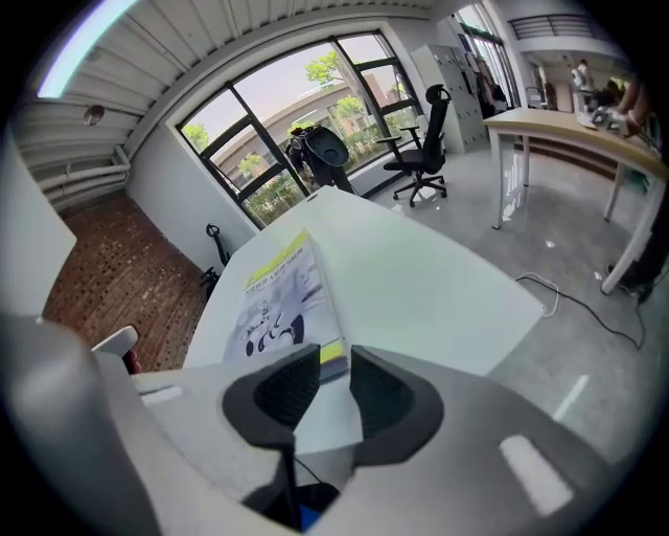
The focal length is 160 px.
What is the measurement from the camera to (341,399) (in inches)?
4.17

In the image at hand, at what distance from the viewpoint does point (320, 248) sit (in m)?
0.295

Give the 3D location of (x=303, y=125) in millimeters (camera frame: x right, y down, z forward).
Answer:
(-468, -2080, 1817)

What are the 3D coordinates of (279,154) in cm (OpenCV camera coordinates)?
(-79.8, -161.2, 189.6)

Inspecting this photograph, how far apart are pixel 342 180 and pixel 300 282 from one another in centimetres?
176.0

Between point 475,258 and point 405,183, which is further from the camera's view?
point 405,183

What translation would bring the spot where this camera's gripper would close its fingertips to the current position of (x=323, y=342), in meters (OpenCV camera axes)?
(-0.004, 0.016, 0.031)

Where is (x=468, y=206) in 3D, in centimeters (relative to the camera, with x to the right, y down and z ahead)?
(130.3, -60.0, 122.4)

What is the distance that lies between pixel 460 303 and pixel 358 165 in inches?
112.04

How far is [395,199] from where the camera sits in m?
1.918

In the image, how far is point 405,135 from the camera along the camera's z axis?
2247mm

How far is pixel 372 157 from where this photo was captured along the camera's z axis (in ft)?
7.692

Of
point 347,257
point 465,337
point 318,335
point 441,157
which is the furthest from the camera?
point 441,157

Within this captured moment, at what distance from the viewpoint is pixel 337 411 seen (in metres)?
0.100

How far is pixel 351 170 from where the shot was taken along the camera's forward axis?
237.0 centimetres

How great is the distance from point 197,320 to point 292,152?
2353 mm

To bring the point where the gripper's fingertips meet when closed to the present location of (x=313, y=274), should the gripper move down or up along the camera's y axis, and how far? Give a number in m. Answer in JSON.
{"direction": "up", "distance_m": 0.043}

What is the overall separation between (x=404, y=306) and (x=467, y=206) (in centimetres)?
176.3

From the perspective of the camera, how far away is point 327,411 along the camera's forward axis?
102 mm

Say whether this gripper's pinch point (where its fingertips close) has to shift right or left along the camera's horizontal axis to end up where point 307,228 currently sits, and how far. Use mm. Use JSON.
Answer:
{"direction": "left", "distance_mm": 66}

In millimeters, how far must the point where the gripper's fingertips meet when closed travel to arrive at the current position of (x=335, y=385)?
48

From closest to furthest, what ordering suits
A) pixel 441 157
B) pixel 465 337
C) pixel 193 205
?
pixel 465 337 → pixel 441 157 → pixel 193 205

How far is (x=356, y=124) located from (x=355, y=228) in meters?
2.819

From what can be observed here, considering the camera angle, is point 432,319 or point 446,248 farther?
point 446,248

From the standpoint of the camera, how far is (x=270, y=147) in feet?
5.920

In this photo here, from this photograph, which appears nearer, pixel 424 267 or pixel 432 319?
pixel 432 319

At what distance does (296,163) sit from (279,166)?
24.46 inches
